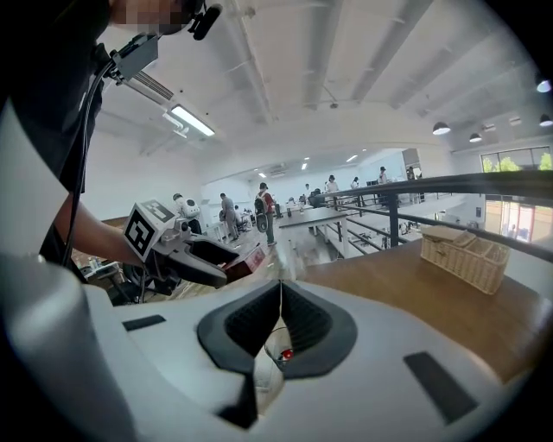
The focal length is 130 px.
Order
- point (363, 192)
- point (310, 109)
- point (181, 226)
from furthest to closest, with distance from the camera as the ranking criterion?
1. point (310, 109)
2. point (363, 192)
3. point (181, 226)

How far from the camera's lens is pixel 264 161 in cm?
363.9

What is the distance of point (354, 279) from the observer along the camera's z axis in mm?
371

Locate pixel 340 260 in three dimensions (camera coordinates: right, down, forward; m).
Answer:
(0.257, 0.183, 0.513)

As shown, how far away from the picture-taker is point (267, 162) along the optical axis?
3637mm

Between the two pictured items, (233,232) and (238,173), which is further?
(233,232)

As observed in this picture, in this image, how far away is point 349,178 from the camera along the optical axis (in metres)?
4.729

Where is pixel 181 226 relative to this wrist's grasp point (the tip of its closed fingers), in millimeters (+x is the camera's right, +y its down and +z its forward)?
(-172, -37, 93)

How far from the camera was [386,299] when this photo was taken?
0.812 feet

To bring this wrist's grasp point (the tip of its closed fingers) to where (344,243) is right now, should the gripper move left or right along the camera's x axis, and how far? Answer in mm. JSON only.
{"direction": "right", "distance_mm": 786}

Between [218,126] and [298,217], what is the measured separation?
10.777ft

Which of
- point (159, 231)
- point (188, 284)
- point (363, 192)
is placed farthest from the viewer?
point (188, 284)

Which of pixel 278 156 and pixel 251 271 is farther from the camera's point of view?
pixel 278 156

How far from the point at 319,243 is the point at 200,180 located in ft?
13.512

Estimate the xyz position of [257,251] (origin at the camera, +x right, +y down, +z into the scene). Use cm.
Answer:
(-4.0, 6.0, 22.3)

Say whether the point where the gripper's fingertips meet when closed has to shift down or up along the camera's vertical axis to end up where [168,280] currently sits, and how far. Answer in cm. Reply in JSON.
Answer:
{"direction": "down", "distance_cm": 5.2}

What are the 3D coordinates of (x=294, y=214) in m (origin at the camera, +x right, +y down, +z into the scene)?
(0.234, -0.052, 2.230)

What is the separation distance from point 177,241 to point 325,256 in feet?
7.164

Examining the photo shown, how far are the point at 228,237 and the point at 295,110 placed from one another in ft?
16.443

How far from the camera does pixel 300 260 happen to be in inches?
84.86

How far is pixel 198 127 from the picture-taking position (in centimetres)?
205.4

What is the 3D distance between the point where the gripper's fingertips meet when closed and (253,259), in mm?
108

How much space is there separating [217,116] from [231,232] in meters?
3.681

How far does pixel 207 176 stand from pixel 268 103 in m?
2.851

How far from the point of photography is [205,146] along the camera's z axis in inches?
134.36

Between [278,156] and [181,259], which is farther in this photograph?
[278,156]

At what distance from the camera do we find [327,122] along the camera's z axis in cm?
325.1
